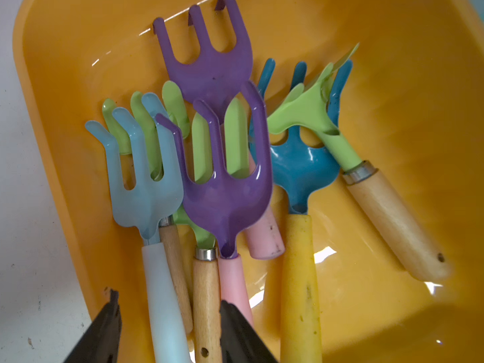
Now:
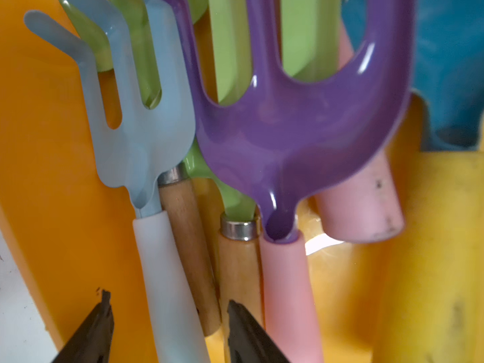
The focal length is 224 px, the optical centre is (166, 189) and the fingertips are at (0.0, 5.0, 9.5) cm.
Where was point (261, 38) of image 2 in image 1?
[217, 155]
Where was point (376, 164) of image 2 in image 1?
[269, 218]
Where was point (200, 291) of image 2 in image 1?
[181, 300]
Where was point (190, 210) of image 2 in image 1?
[176, 243]
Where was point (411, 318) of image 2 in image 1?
[292, 298]
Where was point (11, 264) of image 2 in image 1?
out of view
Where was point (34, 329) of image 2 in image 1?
out of view
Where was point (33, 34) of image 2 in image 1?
[87, 131]
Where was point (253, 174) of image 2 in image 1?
[214, 220]
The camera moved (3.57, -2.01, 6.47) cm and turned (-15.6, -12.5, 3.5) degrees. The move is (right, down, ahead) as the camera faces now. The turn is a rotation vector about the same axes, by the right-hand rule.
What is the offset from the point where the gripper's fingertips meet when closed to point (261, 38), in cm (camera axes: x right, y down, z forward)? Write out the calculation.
Same point in image 1: (217, 155)
Lens distortion: small, but non-square pixels can throw off triangulation
Estimated depth: about 7.6 cm
Right of the camera: about 3.2 cm
Down from the camera: about -4.8 cm
Offset = (right, down, depth) - fingertips = (3.2, -4.8, 7.6) - (0.0, 5.0, 9.5) = (3.2, -9.8, -1.9) cm
Would closing now pinch that exact spot? no
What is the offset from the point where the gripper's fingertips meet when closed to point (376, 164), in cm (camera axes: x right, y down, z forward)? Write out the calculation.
Same point in image 1: (269, 218)
Lens distortion: small
With the camera's turn undone = (269, 218) rotated by (15.6, 12.5, -3.5) degrees = (337, 147)
Shift in x = 337 - 376 = -39 px
Pixels from centre = 337 - 166 = 171 px
Depth = (focal length * move right - pixels from centre * move ahead) / shift = (224 * 3.57 - 171 * 6.47) / (-39) = (799.68 - 1106.37) / (-39) = -306.69 / (-39) = 7.9 cm
Right of the camera = (x - centre x) * depth / focal length = (376 - 166) * 7.9 / 224 = 7.4 cm
Down from the camera = (y - centre y) * depth / focal length = (164 - 189) * 7.9 / 224 = -0.9 cm
Offset = (right, down, depth) - fingertips = (7.4, -0.9, 7.9) - (0.0, 5.0, 9.5) = (7.4, -5.9, -1.6) cm
Would closing now pinch that exact spot? no
